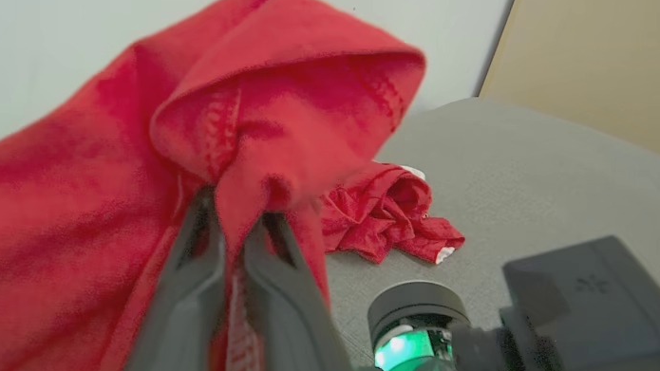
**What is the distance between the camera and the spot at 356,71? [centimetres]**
10.8 cm

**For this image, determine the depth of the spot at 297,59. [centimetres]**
9.4 cm

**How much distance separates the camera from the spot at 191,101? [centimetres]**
9.1 cm

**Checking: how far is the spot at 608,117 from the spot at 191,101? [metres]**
1.586 m

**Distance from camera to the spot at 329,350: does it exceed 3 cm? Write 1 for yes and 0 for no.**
1

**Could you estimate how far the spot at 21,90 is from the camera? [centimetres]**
47.7 cm

